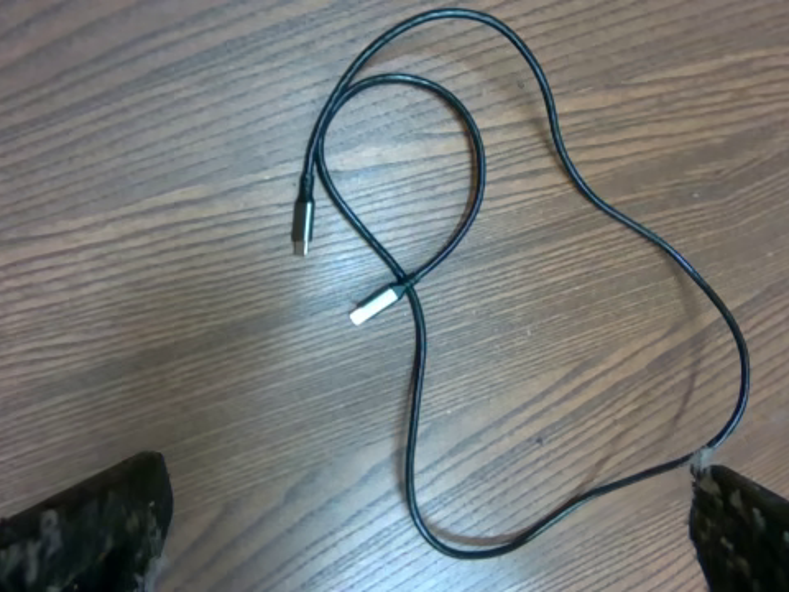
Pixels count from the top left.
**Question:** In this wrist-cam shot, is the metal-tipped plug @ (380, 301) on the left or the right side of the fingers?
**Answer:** Left.

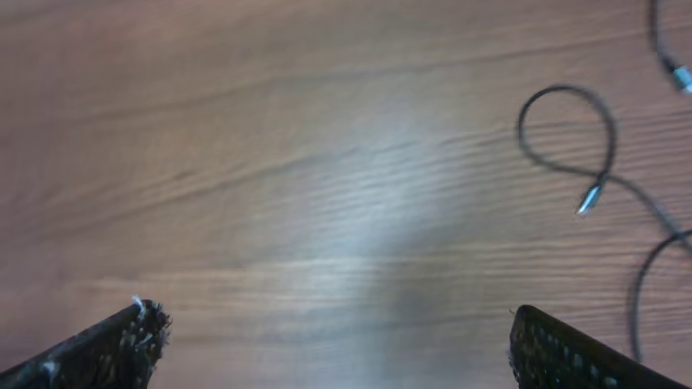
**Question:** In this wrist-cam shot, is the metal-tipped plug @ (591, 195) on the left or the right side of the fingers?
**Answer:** Right.

